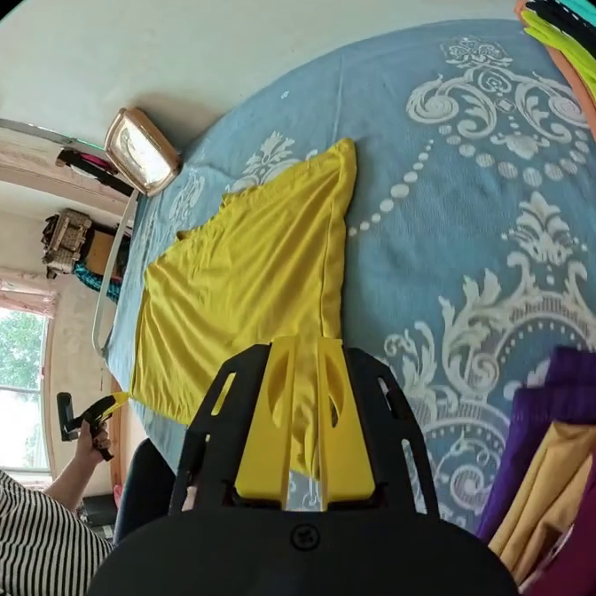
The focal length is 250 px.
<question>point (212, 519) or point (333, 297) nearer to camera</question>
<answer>Point (212, 519)</answer>
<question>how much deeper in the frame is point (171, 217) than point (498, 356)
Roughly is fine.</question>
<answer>62 cm</answer>
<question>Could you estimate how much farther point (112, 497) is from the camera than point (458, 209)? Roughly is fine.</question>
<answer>212 cm</answer>
